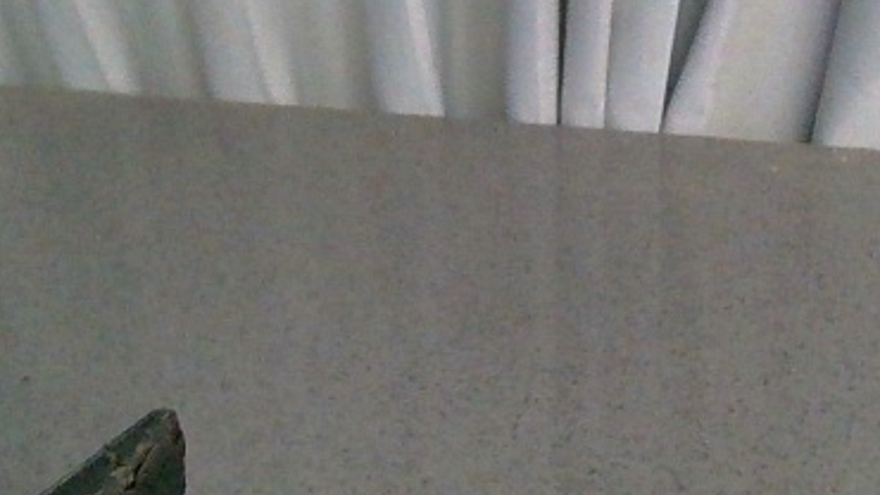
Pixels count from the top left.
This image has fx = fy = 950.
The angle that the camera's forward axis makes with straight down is 57 deg.
